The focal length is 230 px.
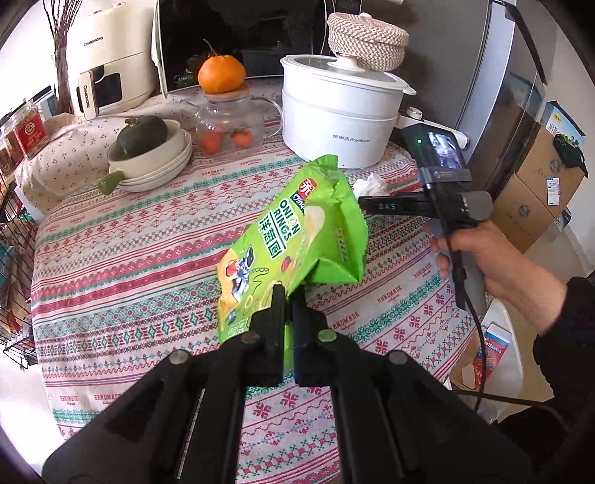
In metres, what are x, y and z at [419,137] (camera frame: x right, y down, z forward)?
(0.134, -0.099, 0.189)

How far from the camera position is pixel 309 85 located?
28.6 cm

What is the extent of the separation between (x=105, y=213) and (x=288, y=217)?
0.350m

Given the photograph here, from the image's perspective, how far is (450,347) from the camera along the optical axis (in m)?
0.204

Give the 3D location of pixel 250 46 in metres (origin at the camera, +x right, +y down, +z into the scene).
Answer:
(-0.077, -0.383, 0.345)

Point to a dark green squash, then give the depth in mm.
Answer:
[143, 135], 295 mm

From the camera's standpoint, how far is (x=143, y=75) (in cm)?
35.6

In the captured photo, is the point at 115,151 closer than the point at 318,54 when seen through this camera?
Yes

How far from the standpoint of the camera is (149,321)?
0.209m

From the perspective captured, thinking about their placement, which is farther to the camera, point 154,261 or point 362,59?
point 362,59

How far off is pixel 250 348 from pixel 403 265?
267 millimetres

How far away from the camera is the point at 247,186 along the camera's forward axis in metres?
0.356

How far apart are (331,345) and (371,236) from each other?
256 millimetres

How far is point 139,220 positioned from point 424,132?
1.283ft

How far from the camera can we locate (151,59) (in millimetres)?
346

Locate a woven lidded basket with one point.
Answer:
(366, 35)

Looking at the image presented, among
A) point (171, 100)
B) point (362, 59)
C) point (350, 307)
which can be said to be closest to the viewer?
point (350, 307)

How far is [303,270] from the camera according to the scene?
11.4cm

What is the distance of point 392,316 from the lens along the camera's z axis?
236mm
